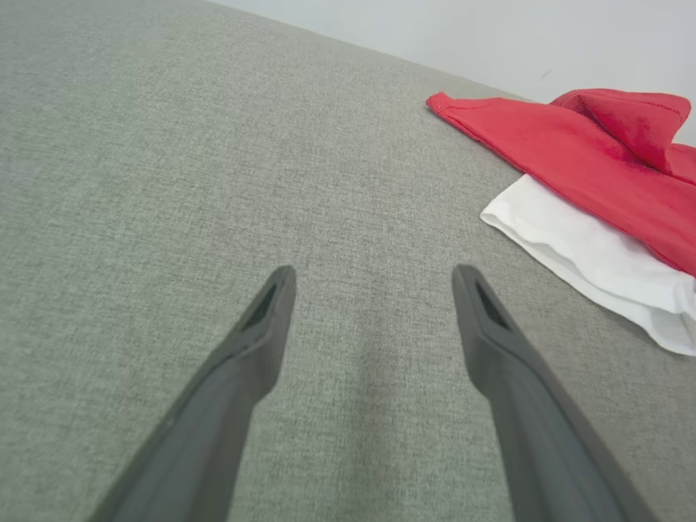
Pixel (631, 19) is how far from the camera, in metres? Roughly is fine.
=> 0.49
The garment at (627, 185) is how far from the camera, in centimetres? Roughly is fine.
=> 26
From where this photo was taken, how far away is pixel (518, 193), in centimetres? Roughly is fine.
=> 22
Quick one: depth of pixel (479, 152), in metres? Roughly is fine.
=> 0.25
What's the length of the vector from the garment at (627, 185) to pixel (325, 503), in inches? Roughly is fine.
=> 11
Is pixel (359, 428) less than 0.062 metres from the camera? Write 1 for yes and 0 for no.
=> 0
